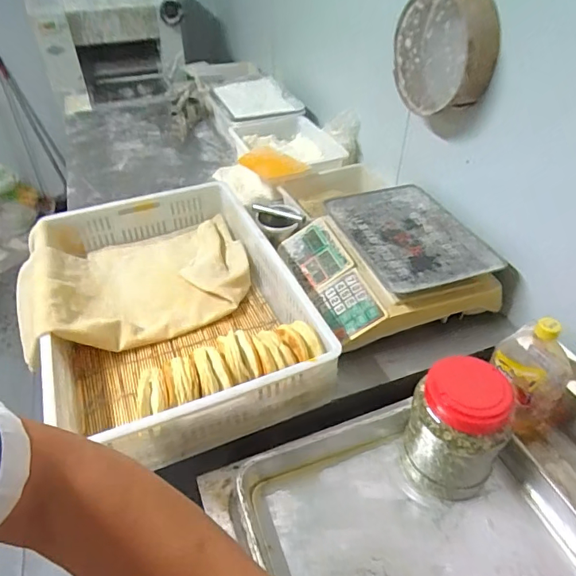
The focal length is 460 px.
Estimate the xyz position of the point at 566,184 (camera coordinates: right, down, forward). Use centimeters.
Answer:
(97.2, -36.1, 159.0)

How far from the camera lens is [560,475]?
0.708m

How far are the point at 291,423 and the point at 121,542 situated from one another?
0.445 metres

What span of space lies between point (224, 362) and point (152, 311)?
32.1 centimetres

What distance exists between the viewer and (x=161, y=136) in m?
2.216

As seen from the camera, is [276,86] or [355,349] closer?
[355,349]

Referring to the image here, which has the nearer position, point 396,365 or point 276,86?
point 396,365

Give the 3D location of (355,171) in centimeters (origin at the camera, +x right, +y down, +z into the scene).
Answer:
(21.6, -37.0, 145.0)

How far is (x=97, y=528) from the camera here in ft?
1.003

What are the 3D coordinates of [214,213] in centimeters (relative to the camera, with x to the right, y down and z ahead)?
(-18.8, -19.2, 116.9)

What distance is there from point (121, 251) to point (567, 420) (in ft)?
3.254

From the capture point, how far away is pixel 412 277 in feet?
2.820

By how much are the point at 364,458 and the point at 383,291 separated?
0.968ft

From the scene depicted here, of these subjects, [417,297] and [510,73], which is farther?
[510,73]

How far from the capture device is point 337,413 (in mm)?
770

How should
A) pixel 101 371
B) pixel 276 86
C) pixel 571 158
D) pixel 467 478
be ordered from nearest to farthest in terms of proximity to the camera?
1. pixel 467 478
2. pixel 101 371
3. pixel 571 158
4. pixel 276 86

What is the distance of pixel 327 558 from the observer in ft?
1.964

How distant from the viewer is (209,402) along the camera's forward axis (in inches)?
24.57

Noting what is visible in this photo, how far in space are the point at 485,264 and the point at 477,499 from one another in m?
0.434

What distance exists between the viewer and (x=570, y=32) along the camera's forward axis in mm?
1266

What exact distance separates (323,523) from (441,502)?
17.4 centimetres

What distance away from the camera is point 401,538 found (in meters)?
0.611

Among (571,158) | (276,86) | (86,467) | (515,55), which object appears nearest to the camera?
(86,467)
